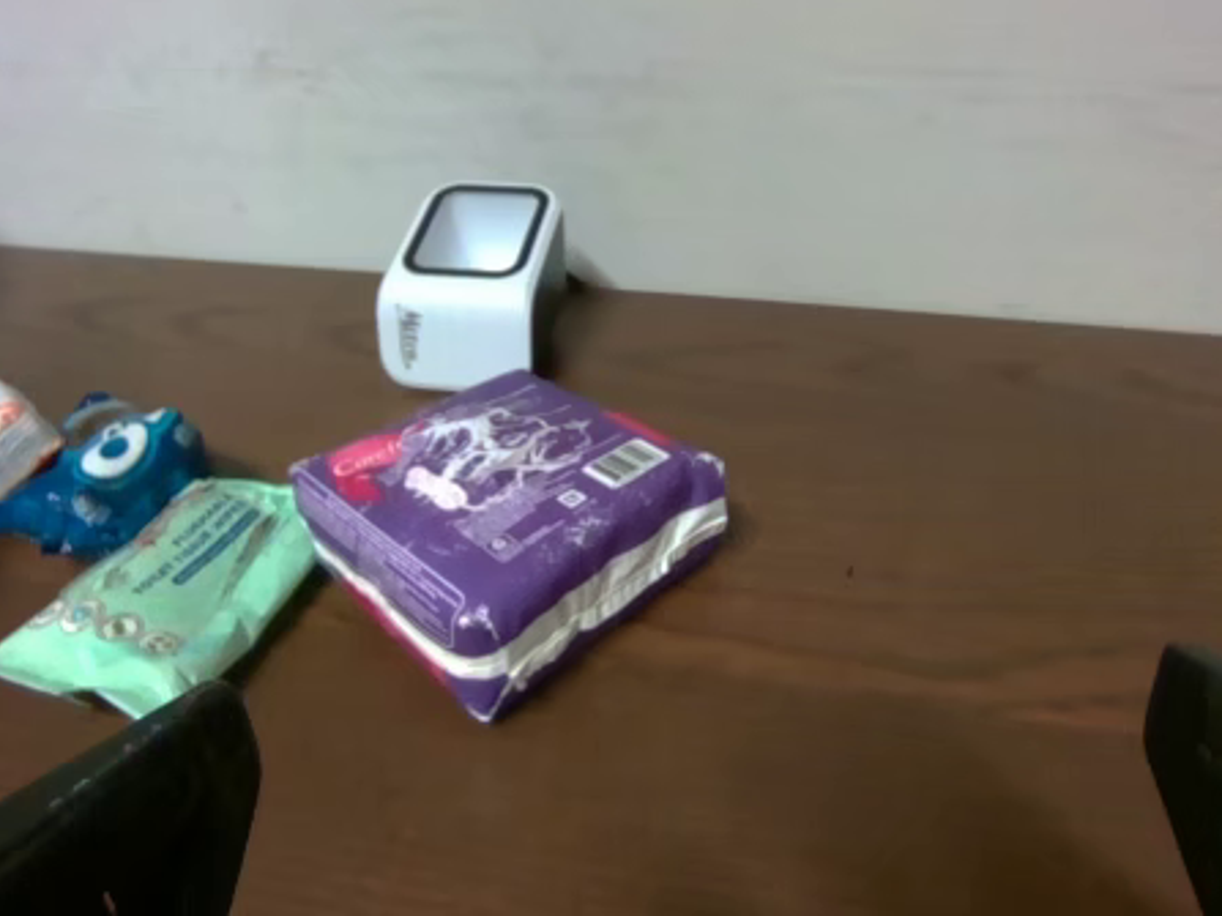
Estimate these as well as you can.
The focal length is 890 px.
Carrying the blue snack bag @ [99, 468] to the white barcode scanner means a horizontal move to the right in the frame.
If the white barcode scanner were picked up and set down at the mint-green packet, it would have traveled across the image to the left.
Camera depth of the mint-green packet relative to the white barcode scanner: closer.
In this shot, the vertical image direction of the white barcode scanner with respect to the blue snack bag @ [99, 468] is up.
